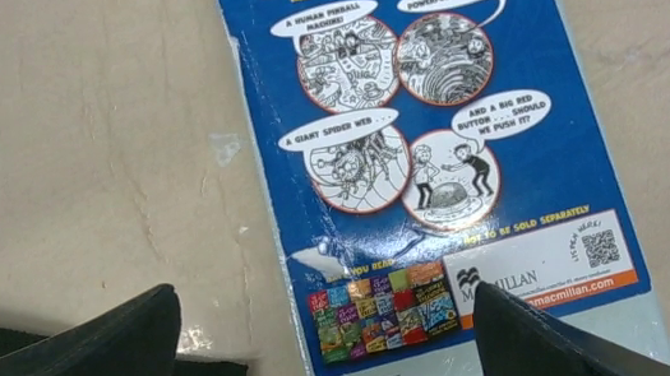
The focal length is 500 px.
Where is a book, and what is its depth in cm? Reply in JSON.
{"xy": [435, 163], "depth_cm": 19.0}
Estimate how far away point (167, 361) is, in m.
0.137
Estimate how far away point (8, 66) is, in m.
0.255
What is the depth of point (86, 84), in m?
0.251
